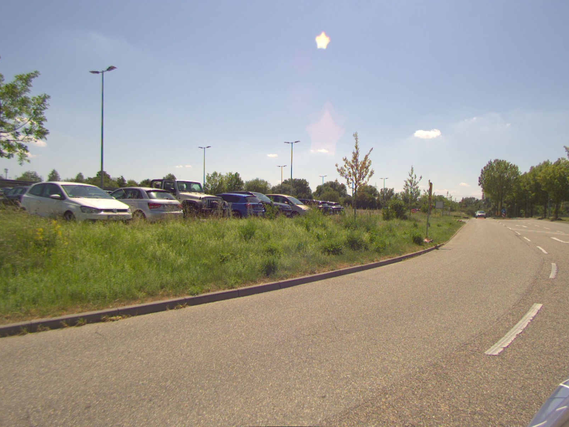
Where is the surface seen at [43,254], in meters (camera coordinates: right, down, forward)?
(-4.33, 0.70, 6.40)

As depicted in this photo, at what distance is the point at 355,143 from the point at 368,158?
92cm

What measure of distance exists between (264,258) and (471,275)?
493 centimetres

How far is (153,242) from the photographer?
814 centimetres

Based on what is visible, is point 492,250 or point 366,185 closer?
point 492,250

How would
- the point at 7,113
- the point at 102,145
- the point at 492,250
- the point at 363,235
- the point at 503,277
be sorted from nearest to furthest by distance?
the point at 7,113 → the point at 503,277 → the point at 363,235 → the point at 492,250 → the point at 102,145

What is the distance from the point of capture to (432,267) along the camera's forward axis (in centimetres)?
950

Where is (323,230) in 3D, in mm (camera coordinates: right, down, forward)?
(1463, 594, 13139)

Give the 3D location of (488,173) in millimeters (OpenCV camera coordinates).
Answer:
(37927, -7136, 65070)

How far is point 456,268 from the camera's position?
369 inches

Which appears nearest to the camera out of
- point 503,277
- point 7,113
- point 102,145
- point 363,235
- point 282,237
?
point 7,113

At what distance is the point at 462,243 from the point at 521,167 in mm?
60726

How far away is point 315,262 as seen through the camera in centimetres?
866

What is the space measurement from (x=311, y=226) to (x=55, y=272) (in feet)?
32.1

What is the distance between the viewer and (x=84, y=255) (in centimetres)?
664

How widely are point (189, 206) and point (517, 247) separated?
42.8 feet

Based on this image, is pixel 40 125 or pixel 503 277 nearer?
pixel 40 125

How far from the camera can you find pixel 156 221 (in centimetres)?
1020

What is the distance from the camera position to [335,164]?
17.8m

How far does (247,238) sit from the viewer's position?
982 centimetres

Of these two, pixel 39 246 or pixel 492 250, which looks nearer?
pixel 39 246

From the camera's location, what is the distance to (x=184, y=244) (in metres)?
8.23

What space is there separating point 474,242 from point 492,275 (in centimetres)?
926
